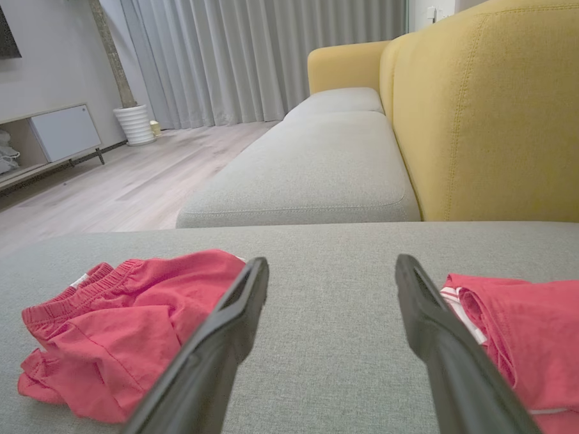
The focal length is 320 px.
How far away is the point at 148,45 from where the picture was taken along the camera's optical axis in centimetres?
383.3

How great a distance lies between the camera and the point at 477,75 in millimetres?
464

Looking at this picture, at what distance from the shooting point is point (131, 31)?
3750 mm

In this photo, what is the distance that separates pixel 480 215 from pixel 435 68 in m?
0.297

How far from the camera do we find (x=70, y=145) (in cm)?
258.6

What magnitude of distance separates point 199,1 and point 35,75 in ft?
5.822

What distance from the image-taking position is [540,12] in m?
0.417

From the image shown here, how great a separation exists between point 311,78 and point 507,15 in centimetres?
257.5

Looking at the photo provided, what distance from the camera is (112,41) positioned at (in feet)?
10.787

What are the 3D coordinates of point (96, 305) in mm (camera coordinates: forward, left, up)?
(301, 175, -81)

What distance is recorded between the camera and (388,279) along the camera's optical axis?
339 mm

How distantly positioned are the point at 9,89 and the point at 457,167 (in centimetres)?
315.3

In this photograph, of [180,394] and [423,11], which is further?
[423,11]

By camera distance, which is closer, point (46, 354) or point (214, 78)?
point (46, 354)

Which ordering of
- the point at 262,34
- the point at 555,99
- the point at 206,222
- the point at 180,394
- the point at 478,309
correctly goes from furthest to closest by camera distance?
the point at 262,34
the point at 206,222
the point at 555,99
the point at 478,309
the point at 180,394

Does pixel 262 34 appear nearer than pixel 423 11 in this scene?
No

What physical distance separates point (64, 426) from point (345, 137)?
3.190ft

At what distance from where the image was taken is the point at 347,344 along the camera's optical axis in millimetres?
269

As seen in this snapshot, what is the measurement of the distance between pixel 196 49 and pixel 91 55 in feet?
3.435

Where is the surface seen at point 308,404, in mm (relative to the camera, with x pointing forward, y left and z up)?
(230, -14, -143)

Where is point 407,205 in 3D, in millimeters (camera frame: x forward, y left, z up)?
(654, -253, 25)

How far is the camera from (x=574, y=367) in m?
0.186

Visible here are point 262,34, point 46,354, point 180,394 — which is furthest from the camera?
point 262,34
